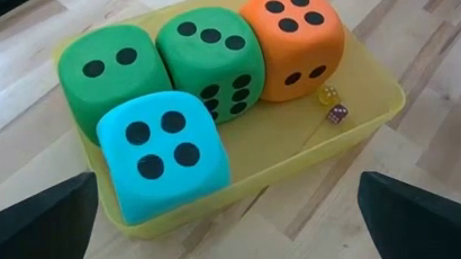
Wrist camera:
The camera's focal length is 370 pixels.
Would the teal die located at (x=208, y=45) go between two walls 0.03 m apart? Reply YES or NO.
NO
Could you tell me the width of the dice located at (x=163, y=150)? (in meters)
approximately 0.076 m
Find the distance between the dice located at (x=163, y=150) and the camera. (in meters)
approximately 0.241 m
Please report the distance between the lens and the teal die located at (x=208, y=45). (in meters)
approximately 0.297 m
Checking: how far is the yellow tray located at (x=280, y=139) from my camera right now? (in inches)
approximately 13.6 in
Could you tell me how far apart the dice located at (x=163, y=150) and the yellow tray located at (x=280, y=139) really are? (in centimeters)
approximately 14.5 cm
